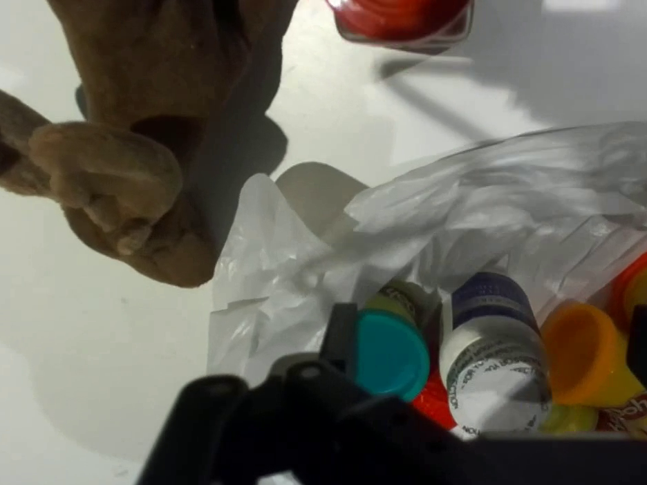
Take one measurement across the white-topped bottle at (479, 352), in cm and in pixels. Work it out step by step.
Actual span ≈ 4.3 cm
Opposite edges: (439, 357), (544, 346)
Span in pixels = √((544 - 439)² + (357 - 346)²) = 106 px
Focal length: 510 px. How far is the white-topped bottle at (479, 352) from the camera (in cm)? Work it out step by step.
Distance from the camera = focal length · actual span / span in pixels = 510 · 4.3 / 106 = 20.7 cm
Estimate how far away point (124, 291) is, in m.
0.289
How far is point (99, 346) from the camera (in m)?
0.305
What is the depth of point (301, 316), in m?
0.201
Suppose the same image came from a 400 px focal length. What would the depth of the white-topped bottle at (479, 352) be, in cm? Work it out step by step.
Distance from the camera = focal length · actual span / span in pixels = 400 · 4.3 / 106 = 16.2 cm
